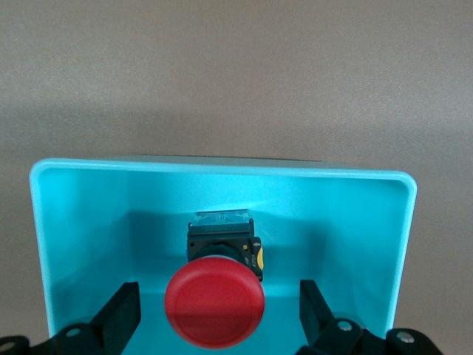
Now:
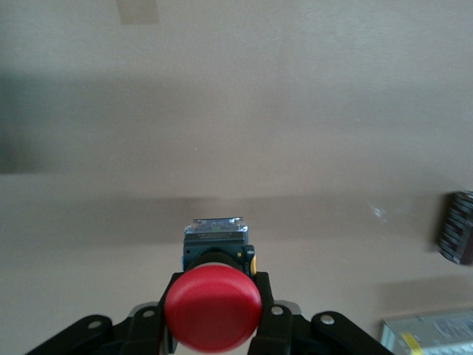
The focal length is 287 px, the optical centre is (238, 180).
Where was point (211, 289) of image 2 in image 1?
moved
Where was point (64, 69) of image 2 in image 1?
[454, 232]
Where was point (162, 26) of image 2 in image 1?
out of view
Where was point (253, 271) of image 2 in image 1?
on the gripper
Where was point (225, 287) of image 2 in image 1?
moved
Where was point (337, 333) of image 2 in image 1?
on the gripper
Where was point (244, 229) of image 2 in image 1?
moved
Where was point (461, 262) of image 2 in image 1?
out of view
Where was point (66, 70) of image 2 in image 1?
[456, 233]
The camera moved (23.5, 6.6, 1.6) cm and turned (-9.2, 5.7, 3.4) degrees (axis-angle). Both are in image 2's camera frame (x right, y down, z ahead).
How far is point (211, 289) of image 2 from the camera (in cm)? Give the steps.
In image 1: it moved, so can't triangulate
Depth by eye ≈ 10.5 cm
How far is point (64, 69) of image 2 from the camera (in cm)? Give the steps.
In image 1: (454, 232)
Lens distortion: small
With the camera's turn undone = (454, 232) rotated by (9.2, -5.7, -3.4) degrees = (411, 172)
Shift in x = 411 - 64 = 347 px
Pixels from centre = 411 - 238 = 173 px
Depth = (focal length × move right - pixels from centre × move ahead) / shift = (287 × 23.5 - 173 × 1.6) / 347 = (6744.5 - 276.8) / 347 = 6467.7 / 347 = 18.6 cm
